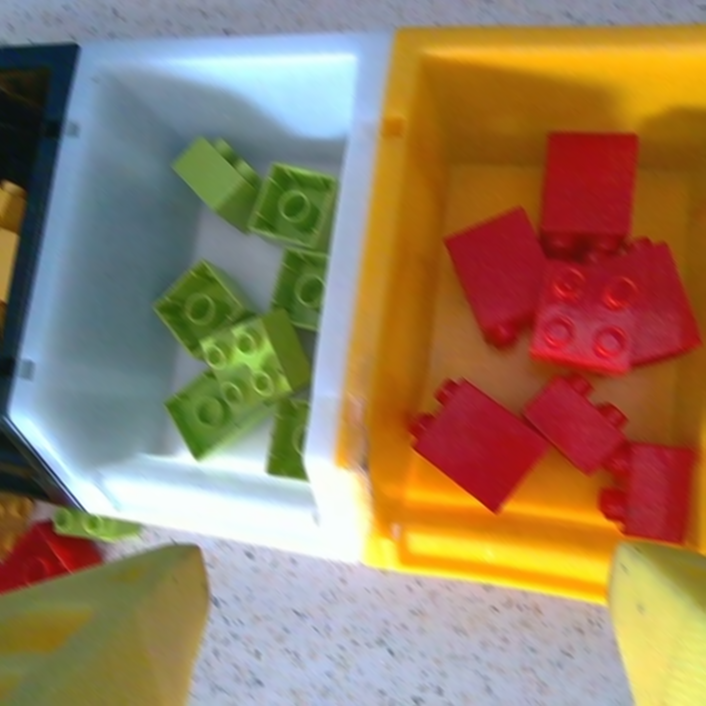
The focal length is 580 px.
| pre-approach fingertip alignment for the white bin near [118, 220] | 11.4cm left, 2.0cm up |
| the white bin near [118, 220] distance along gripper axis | 16.2cm |
